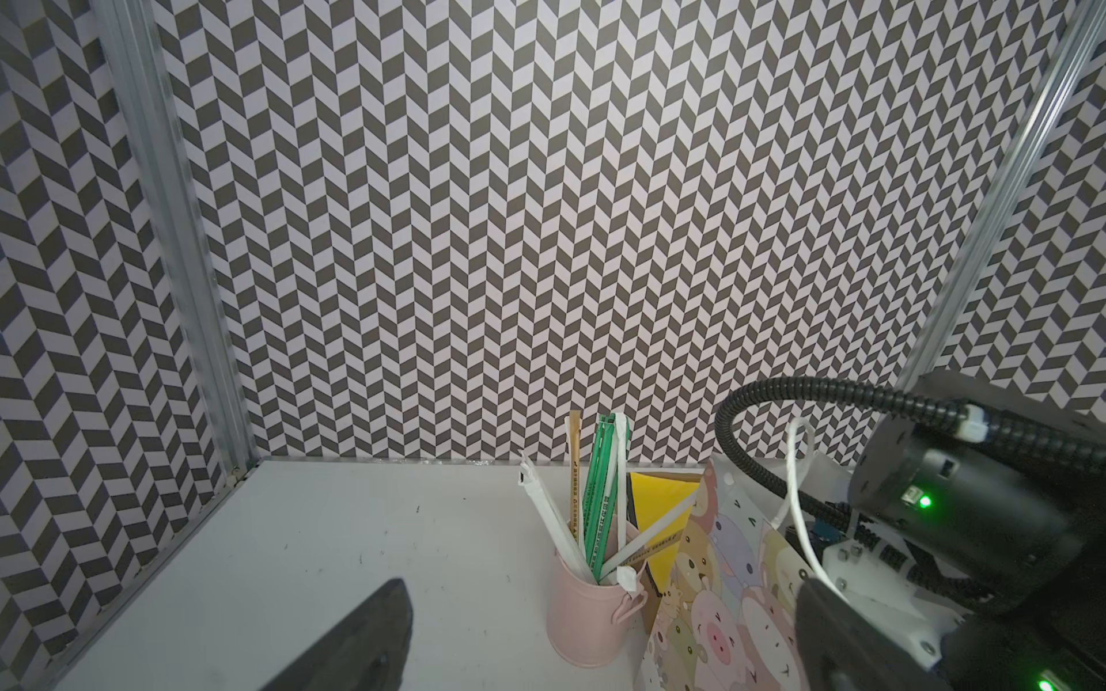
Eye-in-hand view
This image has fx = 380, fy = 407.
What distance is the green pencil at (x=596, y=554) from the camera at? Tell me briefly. Looks like 42.4 centimetres.
